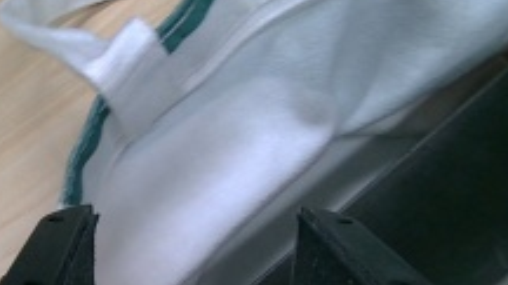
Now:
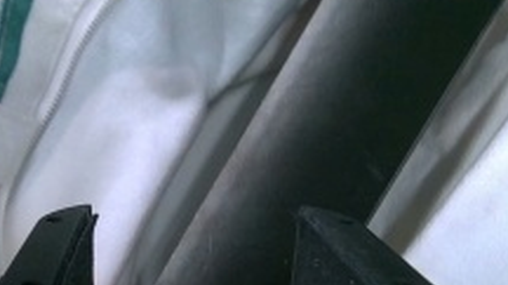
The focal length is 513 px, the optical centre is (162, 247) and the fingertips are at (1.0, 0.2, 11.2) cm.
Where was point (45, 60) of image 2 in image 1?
[217, 35]
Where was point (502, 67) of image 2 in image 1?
out of view
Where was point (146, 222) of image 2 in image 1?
[238, 229]
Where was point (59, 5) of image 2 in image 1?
out of view
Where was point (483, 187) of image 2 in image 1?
out of view
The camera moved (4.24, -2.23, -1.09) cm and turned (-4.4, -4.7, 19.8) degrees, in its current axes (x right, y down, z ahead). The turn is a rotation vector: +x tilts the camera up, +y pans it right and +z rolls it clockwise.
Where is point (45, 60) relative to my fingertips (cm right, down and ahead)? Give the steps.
Same point in image 1: (217, 35)
Lens distortion: small
Corrected for the turn = (217, 35) rotated by (4.4, 4.7, -19.8) degrees = (176, -27)
Shift in x = 176 - 45 = 131 px
Pixels from centre = 176 - 162 = 14 px
Depth = (focal length · move right - pixels from centre · move ahead) / shift = (513 · 4.24 - 14 · (-1.09)) / 131 = (2175.12 - (-15.26)) / 131 = 2190.38 / 131 = 16.7 cm
Right of the camera = (x - centre x) · depth / focal length = (45 - 162) · 16.7 / 513 = -3.8 cm
Down from the camera = (y - centre y) · depth / focal length = (60 - 247) · 16.7 / 513 = -6.1 cm
From the fingertips = (right, down, depth) - fingertips = (-3.8, -6.1, 16.7) - (1.0, 0.2, 11.2) = (-4.8, -6.3, 5.5) cm
Is that point where the fingertips would close? no
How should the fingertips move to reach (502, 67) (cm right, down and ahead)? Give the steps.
Same point in image 1: out of view, so can't triangulate
Depth ≈ 17.7 cm
Right of the camera ≈ 11.9 cm
Down from the camera ≈ -6.3 cm
From the fingertips = (right, down, depth) - fingertips = (11.9, -6.3, 17.7) - (1.0, 0.2, 11.2) = (10.9, -6.5, 6.5) cm
Is that point where the fingertips would close? no
